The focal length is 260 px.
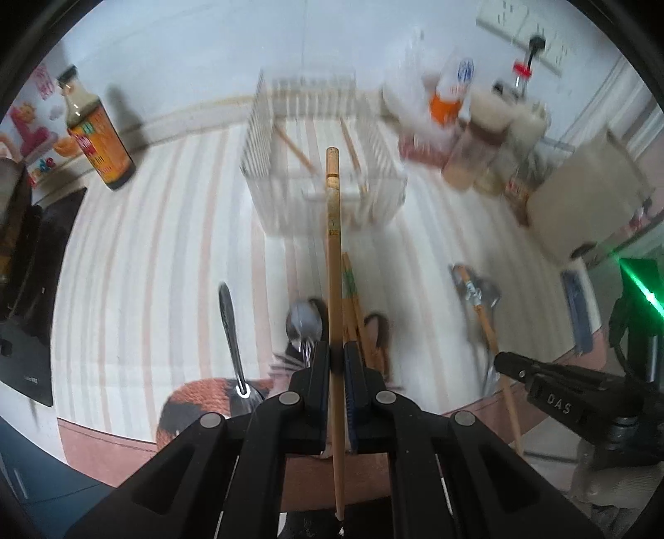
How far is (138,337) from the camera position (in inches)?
8.90

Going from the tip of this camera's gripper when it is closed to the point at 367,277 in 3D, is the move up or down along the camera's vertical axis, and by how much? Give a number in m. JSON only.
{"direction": "up", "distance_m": 0.039}

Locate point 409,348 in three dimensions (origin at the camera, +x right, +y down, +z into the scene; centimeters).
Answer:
(8.3, 7.3, 26.0)

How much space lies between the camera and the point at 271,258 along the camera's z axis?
0.918ft

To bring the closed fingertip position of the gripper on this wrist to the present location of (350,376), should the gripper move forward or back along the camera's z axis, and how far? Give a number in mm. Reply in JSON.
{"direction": "back", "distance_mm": 37}

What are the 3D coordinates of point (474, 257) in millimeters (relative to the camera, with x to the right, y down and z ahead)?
(197, -33, 313)

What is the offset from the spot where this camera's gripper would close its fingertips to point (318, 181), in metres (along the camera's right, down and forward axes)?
(-0.012, -0.118, 0.070)

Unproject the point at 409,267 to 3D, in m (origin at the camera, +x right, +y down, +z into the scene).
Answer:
(0.091, -0.017, 0.295)

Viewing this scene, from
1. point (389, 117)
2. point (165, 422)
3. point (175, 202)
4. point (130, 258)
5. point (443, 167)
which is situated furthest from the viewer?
point (389, 117)

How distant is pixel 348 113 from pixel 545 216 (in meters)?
0.372

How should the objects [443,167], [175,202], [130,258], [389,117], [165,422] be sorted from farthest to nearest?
[389,117] > [443,167] > [175,202] > [130,258] > [165,422]

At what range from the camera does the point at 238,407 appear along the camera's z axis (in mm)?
220

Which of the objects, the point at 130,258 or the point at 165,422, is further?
the point at 130,258

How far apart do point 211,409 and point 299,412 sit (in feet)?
0.652

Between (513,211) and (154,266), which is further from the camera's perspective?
(513,211)

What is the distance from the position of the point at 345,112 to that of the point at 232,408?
1.530 ft

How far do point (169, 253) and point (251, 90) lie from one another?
289 millimetres

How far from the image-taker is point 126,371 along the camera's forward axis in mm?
209

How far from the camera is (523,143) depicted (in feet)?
0.776

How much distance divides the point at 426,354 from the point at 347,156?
294 millimetres

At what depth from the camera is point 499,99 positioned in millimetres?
217

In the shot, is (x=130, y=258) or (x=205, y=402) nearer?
(x=205, y=402)

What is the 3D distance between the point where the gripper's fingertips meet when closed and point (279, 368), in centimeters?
13.2

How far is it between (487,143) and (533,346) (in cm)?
28.9

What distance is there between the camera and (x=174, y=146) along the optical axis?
1.083 ft

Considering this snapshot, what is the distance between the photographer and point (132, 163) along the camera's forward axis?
305 millimetres

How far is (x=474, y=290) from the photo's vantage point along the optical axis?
0.294 meters
